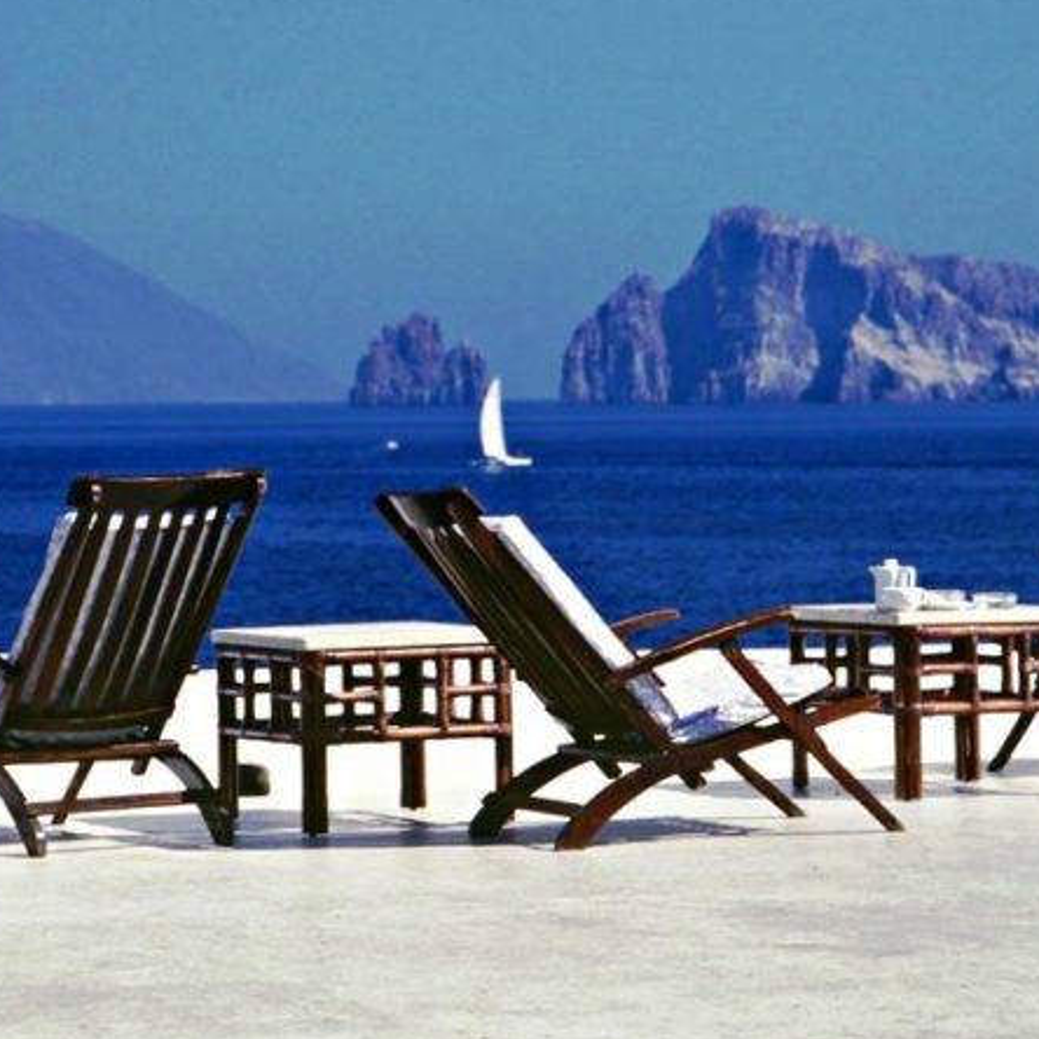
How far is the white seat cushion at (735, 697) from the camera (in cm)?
758.2
